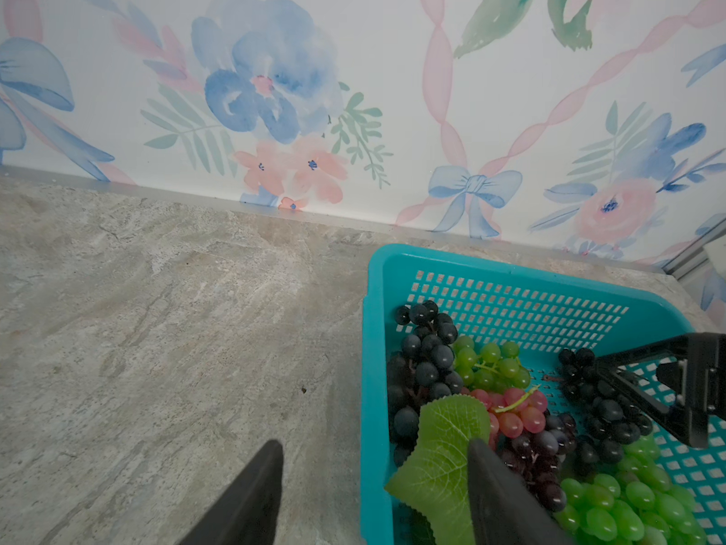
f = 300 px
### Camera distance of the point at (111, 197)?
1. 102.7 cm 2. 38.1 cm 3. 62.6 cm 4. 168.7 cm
2

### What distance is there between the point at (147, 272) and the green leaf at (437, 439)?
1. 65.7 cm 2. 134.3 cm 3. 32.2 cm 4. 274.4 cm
3

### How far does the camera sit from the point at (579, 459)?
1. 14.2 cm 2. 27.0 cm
2

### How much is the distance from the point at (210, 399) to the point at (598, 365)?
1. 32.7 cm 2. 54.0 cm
1

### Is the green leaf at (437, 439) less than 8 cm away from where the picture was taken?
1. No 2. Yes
1

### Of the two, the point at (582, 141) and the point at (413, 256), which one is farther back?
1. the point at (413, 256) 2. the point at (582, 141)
2

